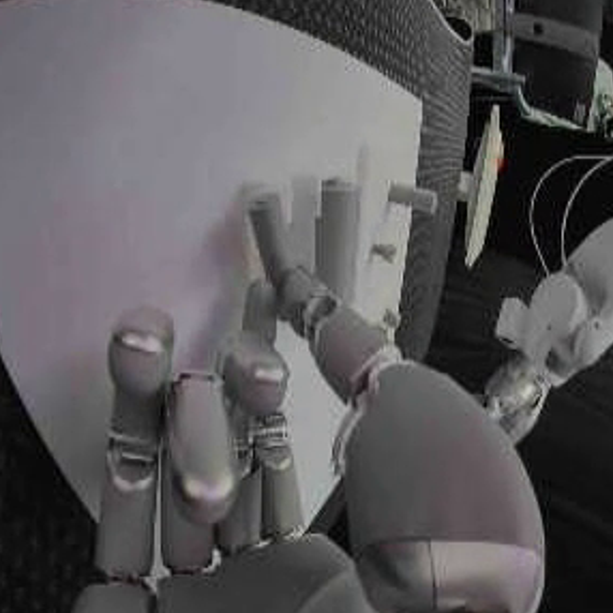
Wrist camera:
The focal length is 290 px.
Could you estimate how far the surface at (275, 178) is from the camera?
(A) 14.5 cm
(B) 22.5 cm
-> A
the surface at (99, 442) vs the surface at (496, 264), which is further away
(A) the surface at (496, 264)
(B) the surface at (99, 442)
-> A
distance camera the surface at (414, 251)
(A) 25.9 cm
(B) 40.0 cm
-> B
